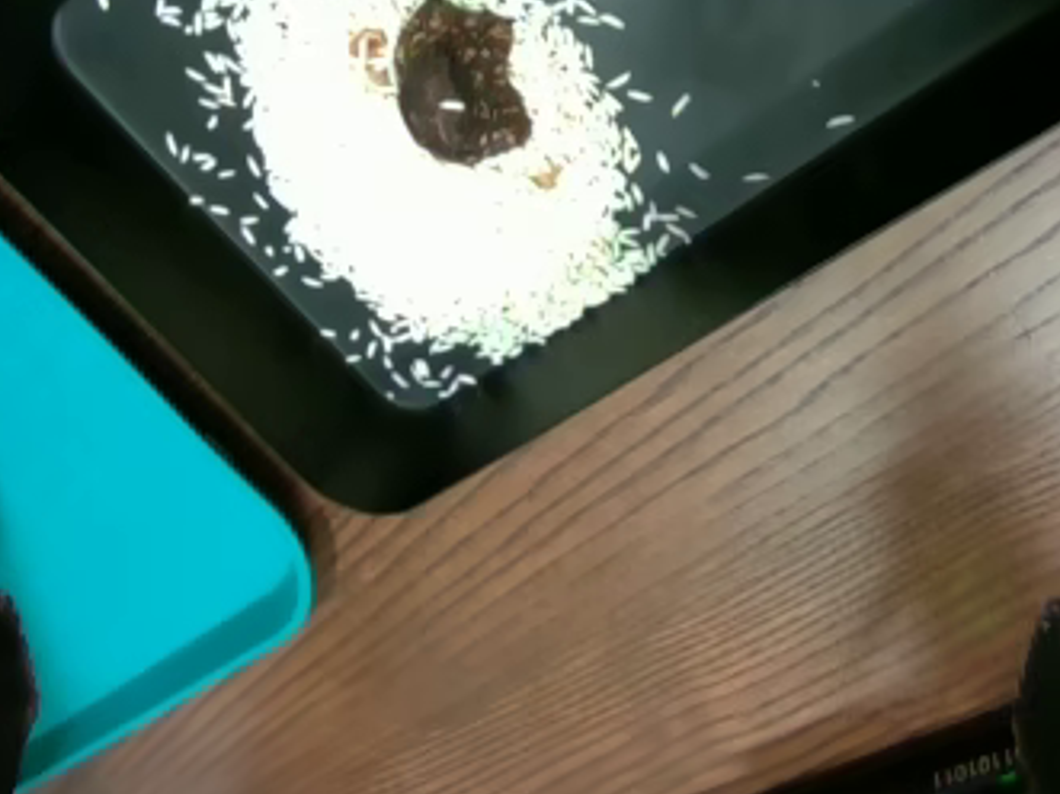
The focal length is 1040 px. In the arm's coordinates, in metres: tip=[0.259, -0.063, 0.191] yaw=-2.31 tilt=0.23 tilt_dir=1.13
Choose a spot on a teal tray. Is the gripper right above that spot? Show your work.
Teal tray: pixel (20, 478)
Where the gripper would land: (695, 51)
Error right in the image ≈ -0.245 m
Error up in the image ≈ -0.190 m
Image right, in the arm's axes = (cos(yaw), sin(yaw)) = (cos(-2.31), sin(-2.31)) = (-0.674, -0.739)
Image up, in the arm's axes = (-sin(yaw), cos(yaw)) = (0.739, -0.674)
Move = error right × image right + error up × image up = -0.245 × (-0.674, -0.739) + (-0.190) × (0.739, -0.674) = (0.025, 0.309) m
New position = tip + move = (0.259, -0.063) + (0.025, 0.309) = (0.284, 0.246) m
Length of the move = √(0.025² + 0.309²) = 0.310 m
Lined up (within 0.02 m)? 0.310 ≥ 0.02, so no
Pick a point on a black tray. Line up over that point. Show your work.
Black tray: pixel (1023, 4)
Where the gripper would land: (695, 51)
Error right in the image ≈ 0.075 m
Error up in the image ≈ 0.017 m
Image right, in the arm's axes = (cos(yaw), sin(yaw)) = (cos(-2.31), sin(-2.31)) = (-0.674, -0.739)
Image up, in the arm's axes = (-sin(yaw), cos(yaw)) = (0.739, -0.674)
Move = error right × image right + error up × image up = 0.075 × (-0.674, -0.739) + 0.017 × (0.739, -0.674) = (-0.038, -0.067) m
New position = tip + move = (0.259, -0.063) + (-0.038, -0.067) = (0.221, -0.130) m
Length of the move = √((-0.038)² + (-0.067)²) = 0.077 m
Already lined up (within 0.02 m)? 0.077 ≥ 0.02, so no
